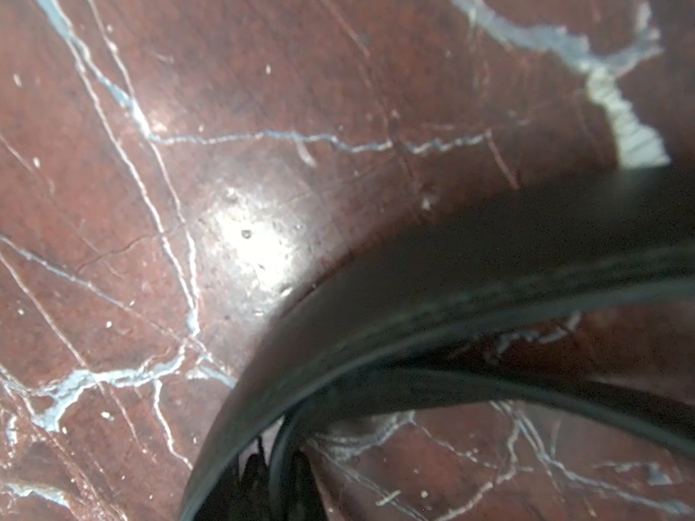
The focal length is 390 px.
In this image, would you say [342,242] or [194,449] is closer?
[342,242]

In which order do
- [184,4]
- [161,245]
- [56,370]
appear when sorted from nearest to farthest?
[184,4] < [161,245] < [56,370]

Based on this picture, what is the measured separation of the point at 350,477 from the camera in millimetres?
116

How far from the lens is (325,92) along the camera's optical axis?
7.5 centimetres

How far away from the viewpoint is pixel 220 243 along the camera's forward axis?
9.0cm

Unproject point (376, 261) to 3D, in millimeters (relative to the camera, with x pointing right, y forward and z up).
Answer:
(5, 82, 0)

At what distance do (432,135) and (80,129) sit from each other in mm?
78

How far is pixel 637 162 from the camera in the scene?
7.6cm

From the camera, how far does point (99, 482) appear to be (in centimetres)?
13.5

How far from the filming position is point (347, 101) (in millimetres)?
75

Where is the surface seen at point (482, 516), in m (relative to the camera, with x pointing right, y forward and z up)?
(0.034, 0.115, -0.064)

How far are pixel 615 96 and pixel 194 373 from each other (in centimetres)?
11.0

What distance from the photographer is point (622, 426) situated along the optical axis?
9.4cm

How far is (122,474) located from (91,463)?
0.041 ft

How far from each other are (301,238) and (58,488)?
0.148 m

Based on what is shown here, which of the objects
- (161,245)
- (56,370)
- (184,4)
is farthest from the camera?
(56,370)

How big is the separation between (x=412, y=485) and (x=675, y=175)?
0.291 ft

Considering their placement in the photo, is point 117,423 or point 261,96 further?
point 117,423

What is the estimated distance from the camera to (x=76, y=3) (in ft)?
0.232

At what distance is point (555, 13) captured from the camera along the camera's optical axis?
0.223ft

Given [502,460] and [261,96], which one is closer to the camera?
[261,96]

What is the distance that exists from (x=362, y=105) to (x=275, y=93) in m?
0.017

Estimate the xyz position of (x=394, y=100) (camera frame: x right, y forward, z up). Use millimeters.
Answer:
(8, 75, 28)
